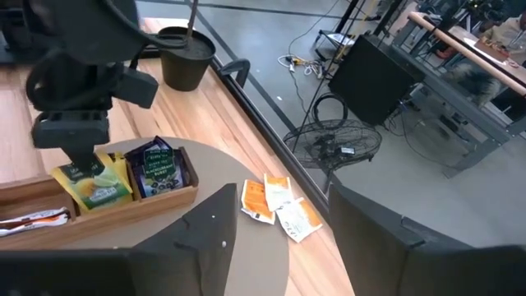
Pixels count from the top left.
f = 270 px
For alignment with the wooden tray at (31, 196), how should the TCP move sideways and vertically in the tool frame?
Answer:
left: 12.2 in; down: 4.8 in
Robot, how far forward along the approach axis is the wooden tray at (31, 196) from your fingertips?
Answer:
8.1 in
